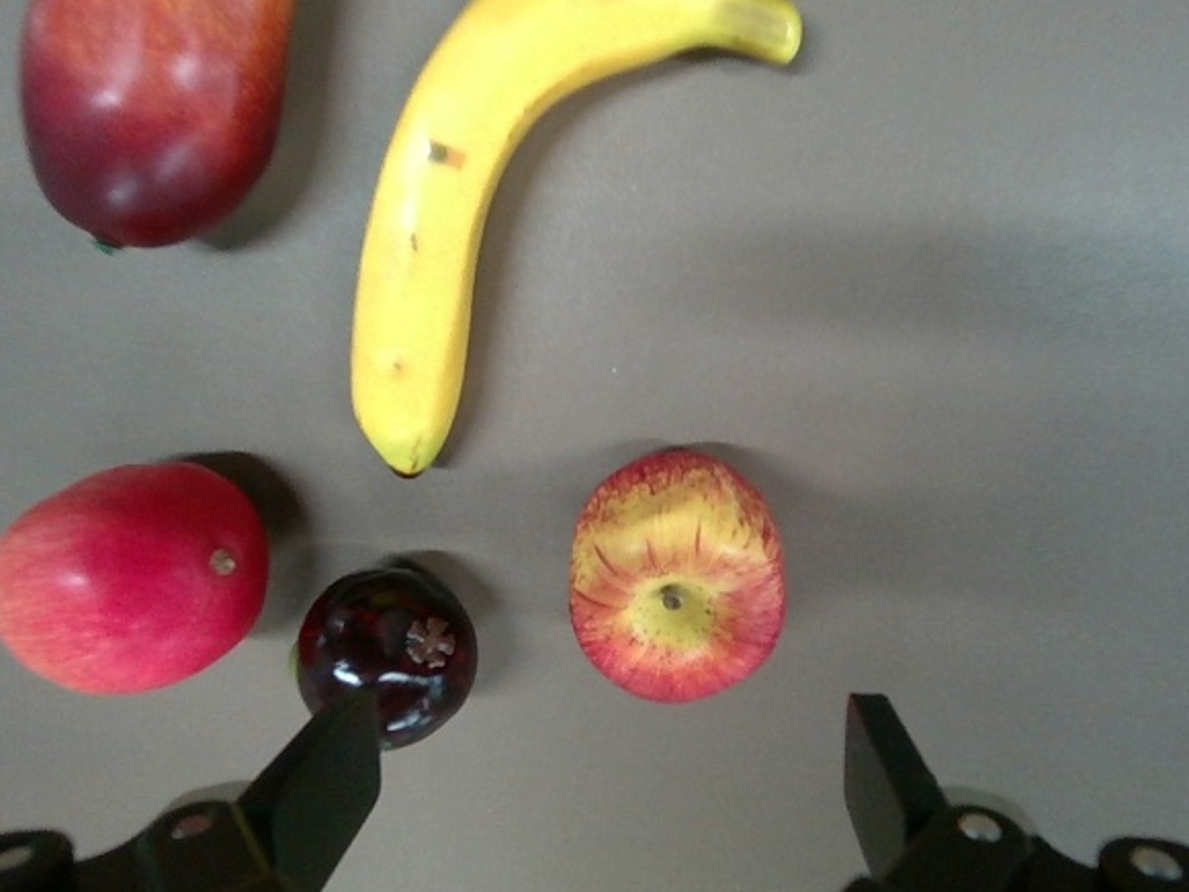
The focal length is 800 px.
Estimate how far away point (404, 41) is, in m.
0.255
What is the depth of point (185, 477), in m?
0.261
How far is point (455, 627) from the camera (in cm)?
26.9
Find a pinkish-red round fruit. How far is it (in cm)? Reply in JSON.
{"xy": [129, 575], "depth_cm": 23.5}
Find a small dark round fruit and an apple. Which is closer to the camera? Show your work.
Small dark round fruit: at (387, 649), depth: about 25.2 cm
Apple: at (680, 575), depth: about 22.7 cm
Comparison: 22.7 < 25.2
Closer: apple
